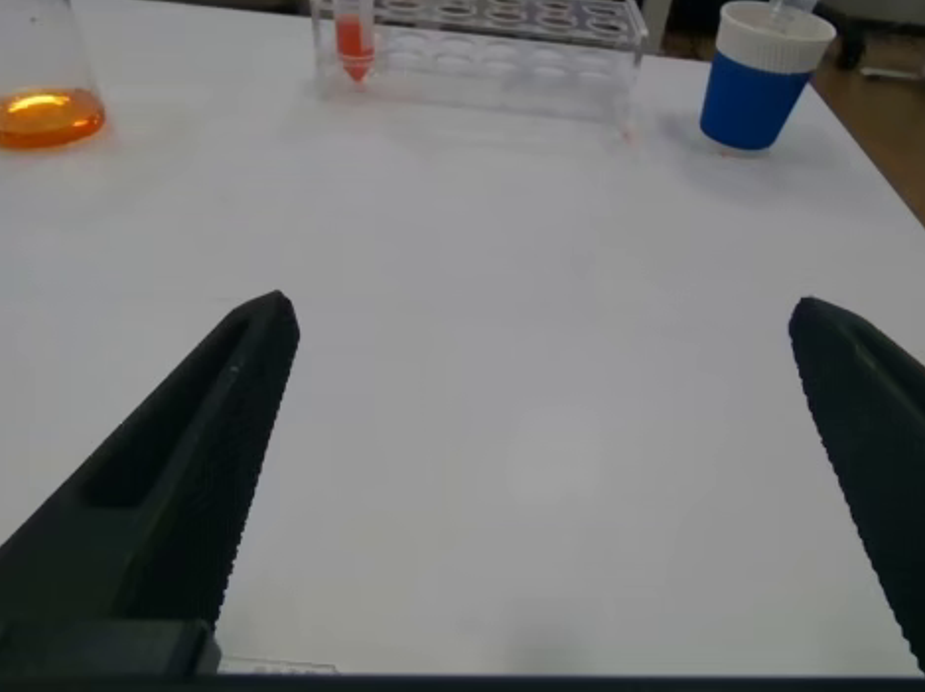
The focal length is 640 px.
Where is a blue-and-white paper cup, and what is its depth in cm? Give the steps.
Pixel: (766, 62)
Edges: (746, 148), (776, 30)
Apparent size = √((776 - 746)² + (148 - 30)²) = 122 px
Physical size ≈ 8.5 cm
Depth = focal length × physical size / apparent size = 640 × 8.5 / 122 = 44.6 cm
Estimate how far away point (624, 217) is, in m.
0.411
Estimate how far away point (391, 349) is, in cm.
30.7
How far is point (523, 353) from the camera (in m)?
0.313
